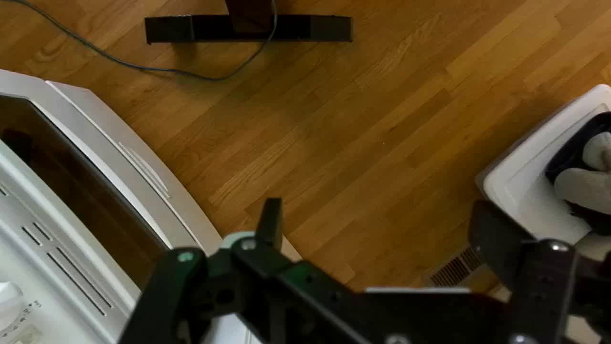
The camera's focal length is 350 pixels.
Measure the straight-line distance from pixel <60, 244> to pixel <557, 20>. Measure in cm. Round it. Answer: 153 centimeters
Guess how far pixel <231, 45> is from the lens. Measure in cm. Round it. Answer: 112 centimeters
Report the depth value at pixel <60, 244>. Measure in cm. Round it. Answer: 43 centimeters
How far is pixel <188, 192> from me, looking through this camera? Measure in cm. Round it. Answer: 115 centimeters
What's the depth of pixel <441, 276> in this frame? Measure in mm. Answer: 1276 millimeters
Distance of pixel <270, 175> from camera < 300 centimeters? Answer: yep
